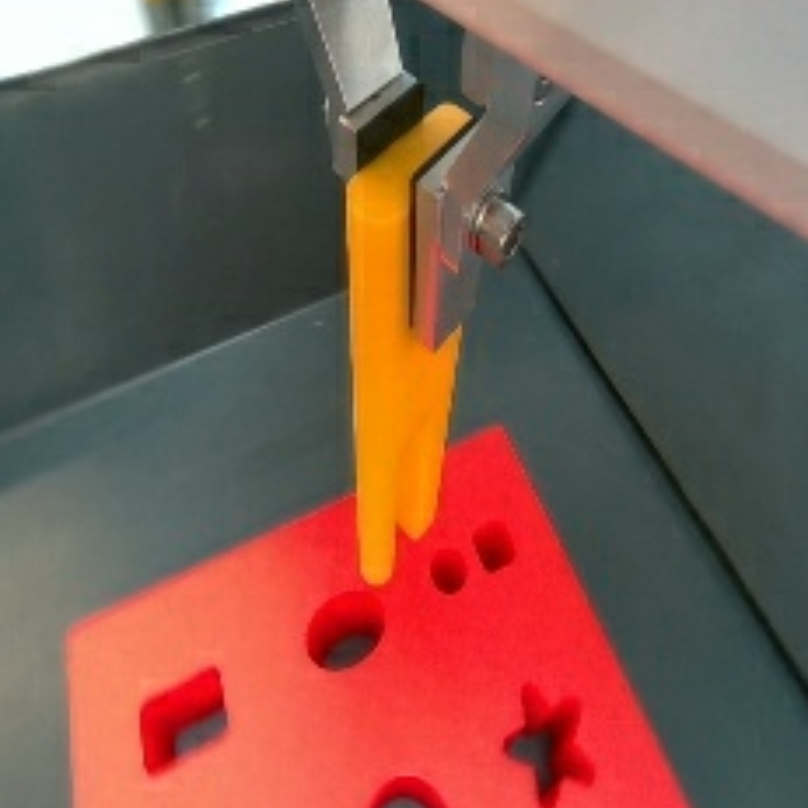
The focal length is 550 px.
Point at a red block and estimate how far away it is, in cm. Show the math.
Location: (491, 652)
Opposite edges: (71, 638), (603, 638)
Size in the image = 603 - 71 = 532 px
Physical size ~ 24.4 cm
Depth = focal length * physical size / size in the image = 550 * 24.4 / 532 = 25.2 cm
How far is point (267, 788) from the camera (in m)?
0.222
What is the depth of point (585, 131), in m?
0.396
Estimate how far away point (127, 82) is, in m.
0.301
